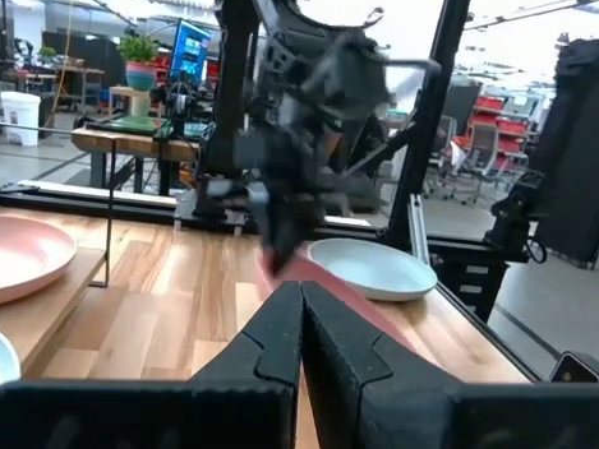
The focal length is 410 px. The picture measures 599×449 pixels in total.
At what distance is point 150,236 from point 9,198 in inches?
10.18

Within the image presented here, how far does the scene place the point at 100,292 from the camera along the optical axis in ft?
1.527

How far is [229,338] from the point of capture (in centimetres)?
42.8

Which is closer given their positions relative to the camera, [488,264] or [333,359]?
[333,359]

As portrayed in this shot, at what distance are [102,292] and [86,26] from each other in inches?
190.38

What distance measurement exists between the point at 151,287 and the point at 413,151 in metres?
0.507

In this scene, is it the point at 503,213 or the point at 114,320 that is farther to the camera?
the point at 503,213

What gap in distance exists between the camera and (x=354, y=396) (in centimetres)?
6.3

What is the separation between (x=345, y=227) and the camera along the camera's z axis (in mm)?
835

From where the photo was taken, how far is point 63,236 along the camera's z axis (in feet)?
1.548

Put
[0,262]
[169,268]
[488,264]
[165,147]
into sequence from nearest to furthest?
[0,262] < [169,268] < [488,264] < [165,147]

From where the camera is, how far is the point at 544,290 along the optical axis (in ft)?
10.363

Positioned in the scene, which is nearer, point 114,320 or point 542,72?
point 114,320

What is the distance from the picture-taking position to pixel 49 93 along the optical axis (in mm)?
4338

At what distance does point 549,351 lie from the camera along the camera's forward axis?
230.9 centimetres

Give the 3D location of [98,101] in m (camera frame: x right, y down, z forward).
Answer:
(-2.250, -1.384, 4.459)

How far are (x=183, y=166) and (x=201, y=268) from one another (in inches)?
46.82

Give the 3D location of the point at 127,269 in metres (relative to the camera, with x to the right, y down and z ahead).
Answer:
(-0.228, 0.060, 0.529)

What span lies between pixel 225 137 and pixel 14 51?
4.914 meters

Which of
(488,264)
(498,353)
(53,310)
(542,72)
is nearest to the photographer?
(53,310)

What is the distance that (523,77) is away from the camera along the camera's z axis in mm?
4946

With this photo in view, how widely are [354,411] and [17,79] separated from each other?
5.484 meters

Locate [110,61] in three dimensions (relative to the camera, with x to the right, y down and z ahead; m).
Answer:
(-2.073, -1.786, 4.366)
